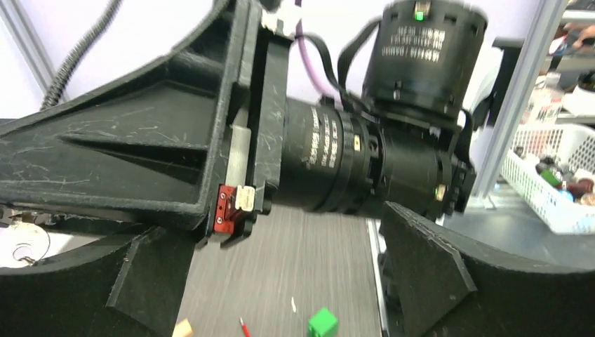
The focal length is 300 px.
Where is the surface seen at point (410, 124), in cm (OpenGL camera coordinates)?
(6.1, 2.4, -16.4)

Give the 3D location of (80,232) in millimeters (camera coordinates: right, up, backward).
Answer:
(-71, -20, -98)

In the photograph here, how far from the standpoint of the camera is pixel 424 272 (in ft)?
0.327

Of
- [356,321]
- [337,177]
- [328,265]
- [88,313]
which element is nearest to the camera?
[88,313]

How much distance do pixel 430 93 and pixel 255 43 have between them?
0.091m

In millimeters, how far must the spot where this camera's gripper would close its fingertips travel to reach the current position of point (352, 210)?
34

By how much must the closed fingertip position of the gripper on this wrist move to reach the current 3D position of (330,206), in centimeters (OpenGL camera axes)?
(1.9, 0.0, -0.3)

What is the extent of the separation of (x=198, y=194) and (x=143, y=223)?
2.2 cm

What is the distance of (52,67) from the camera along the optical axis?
2.233 ft

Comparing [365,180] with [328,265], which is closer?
[365,180]

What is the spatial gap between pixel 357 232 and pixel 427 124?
56.0 cm

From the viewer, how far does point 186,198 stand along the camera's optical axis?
106 millimetres

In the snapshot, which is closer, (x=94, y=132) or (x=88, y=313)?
(x=88, y=313)

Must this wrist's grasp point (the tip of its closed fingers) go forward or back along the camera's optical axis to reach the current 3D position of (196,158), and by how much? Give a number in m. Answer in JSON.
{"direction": "back", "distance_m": 0.039}

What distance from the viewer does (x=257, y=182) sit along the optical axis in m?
0.111

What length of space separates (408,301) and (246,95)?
10.1 centimetres

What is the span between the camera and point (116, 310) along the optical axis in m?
0.077

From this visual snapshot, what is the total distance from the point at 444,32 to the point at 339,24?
0.478m

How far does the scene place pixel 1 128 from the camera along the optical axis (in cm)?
9.6

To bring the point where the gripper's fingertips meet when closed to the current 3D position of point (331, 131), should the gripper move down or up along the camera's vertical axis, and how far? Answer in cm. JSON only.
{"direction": "up", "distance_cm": 3.7}

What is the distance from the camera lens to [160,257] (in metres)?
0.101

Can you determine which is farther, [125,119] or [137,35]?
[137,35]

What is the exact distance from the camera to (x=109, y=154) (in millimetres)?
103

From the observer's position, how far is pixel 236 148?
117 mm

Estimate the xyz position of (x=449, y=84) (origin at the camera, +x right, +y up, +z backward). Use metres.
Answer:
(0.077, 0.043, -0.153)

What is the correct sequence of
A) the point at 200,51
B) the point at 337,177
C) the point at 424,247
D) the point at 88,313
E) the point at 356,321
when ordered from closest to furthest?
the point at 88,313 < the point at 424,247 < the point at 200,51 < the point at 337,177 < the point at 356,321

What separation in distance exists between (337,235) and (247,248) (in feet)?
0.669
